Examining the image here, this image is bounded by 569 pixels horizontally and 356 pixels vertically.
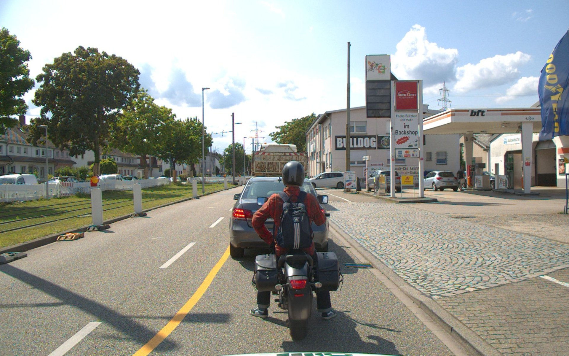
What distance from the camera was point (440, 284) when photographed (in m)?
6.55

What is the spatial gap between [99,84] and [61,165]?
38449 mm

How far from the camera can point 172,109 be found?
62828mm

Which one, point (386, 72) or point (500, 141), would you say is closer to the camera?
point (386, 72)

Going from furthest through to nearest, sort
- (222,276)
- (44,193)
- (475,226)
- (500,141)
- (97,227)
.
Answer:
(500,141) → (44,193) → (97,227) → (475,226) → (222,276)

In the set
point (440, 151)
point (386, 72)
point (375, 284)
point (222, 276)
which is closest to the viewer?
point (375, 284)

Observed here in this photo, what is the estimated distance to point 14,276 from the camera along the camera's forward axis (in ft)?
25.5

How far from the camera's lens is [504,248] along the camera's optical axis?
907 cm

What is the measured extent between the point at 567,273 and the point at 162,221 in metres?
12.5

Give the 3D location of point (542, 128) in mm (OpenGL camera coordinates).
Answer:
(8880, 1549, -16799)

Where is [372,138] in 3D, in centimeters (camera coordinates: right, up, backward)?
(862, 357, -4983)

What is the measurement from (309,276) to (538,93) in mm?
15511

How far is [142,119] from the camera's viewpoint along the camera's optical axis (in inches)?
2171

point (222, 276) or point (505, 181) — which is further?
point (505, 181)

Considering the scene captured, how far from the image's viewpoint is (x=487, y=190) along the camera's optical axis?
3344cm

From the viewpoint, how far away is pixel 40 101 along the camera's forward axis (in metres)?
39.2

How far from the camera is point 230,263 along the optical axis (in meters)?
8.39

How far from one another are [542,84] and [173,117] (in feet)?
158

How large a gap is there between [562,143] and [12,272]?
130ft

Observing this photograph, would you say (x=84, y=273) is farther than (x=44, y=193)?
No

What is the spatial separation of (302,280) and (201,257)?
4.85 m

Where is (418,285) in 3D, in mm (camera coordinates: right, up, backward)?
(1768, -1432, -6525)

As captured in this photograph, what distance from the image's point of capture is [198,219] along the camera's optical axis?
16.6 metres
